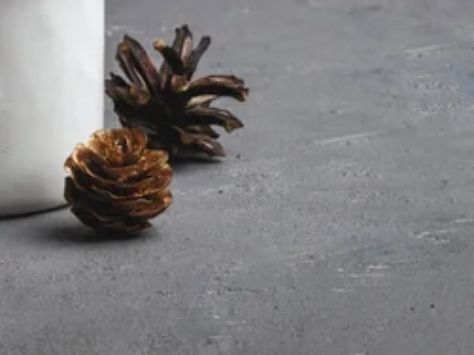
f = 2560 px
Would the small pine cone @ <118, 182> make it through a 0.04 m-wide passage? yes
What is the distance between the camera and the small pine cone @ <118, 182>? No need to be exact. 68 cm
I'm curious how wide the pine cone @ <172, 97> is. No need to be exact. 4 cm
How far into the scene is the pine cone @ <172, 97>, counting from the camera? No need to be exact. 75 cm
